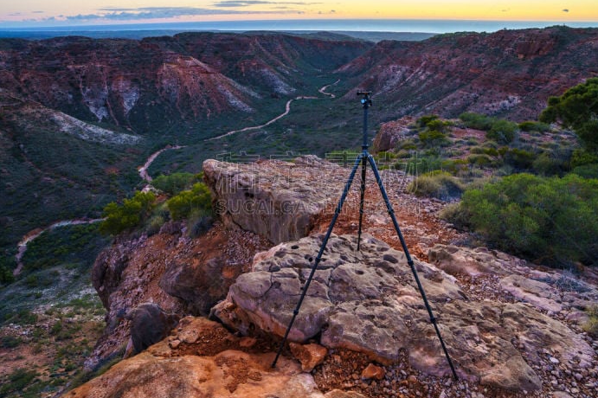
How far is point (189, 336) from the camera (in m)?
4.184
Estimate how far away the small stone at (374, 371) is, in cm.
337.3
